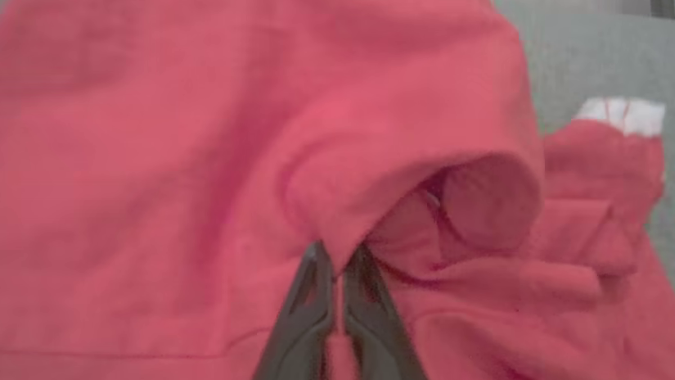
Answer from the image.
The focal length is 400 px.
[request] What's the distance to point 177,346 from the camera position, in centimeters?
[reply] 11.5
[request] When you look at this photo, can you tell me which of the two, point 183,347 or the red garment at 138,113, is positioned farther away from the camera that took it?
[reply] red garment at 138,113
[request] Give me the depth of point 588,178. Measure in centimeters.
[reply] 13.1
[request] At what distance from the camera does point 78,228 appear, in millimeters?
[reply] 128
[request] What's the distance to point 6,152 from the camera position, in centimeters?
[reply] 14.4
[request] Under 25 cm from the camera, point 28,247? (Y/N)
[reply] Y
